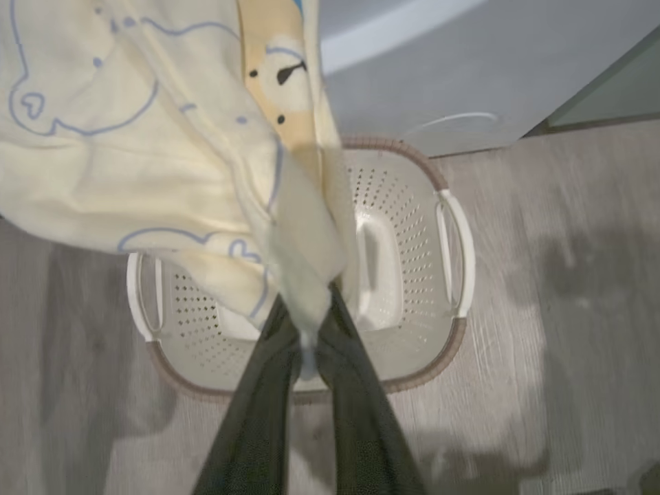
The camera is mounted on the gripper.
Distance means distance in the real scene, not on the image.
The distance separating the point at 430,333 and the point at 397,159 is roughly 17.3 centimeters.
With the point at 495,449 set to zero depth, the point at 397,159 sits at -9.4 centimeters.
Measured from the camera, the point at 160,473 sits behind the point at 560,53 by 19.4 centimeters.
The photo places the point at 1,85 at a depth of 10.4 centimeters.
